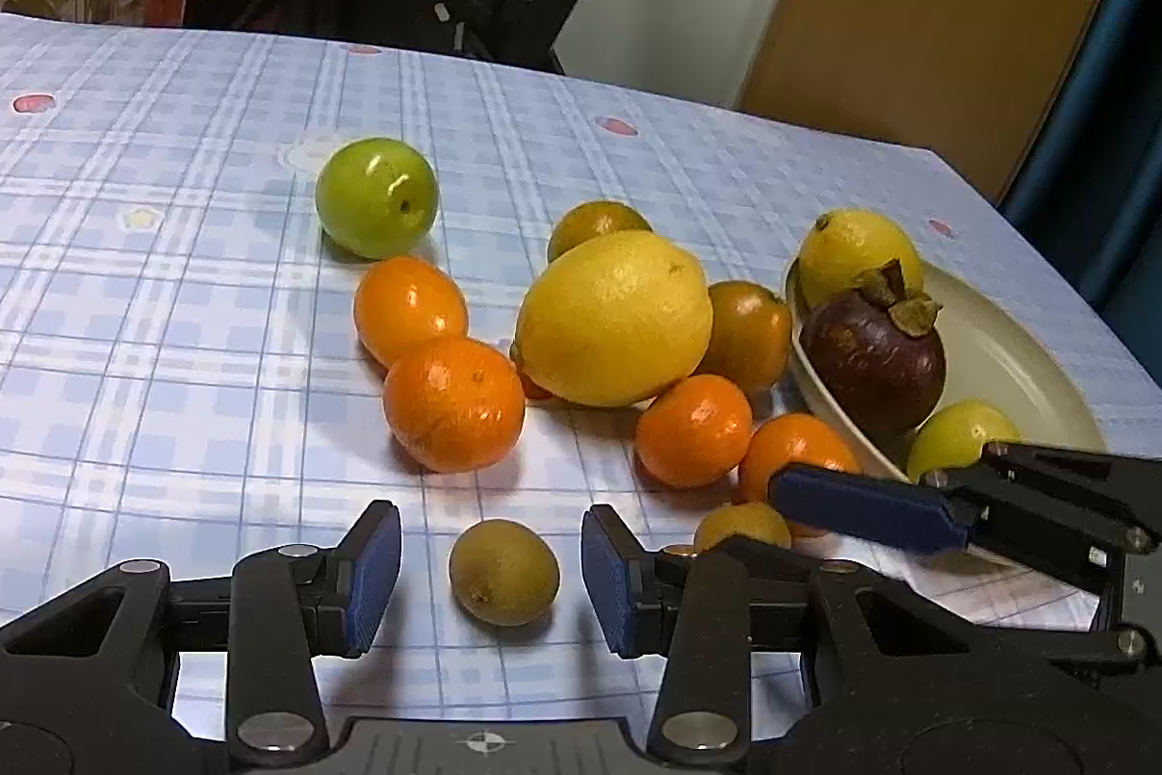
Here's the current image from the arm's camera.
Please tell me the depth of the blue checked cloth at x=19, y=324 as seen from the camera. about 21.5 cm
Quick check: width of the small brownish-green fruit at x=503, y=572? about 2.8 cm
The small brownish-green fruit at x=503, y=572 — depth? about 16.7 cm
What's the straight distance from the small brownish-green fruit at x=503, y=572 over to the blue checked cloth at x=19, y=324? about 18.5 cm
